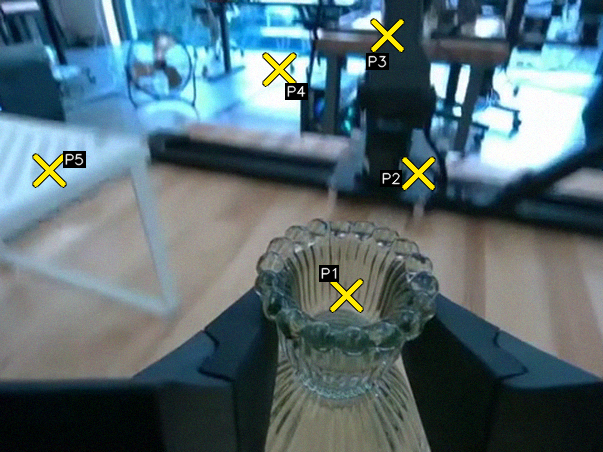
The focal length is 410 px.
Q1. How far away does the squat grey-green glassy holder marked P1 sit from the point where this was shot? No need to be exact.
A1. ~0.11 m

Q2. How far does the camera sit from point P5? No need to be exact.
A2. ~0.24 m

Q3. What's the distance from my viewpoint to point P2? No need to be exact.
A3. ~0.53 m

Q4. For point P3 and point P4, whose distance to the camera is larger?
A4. point P4

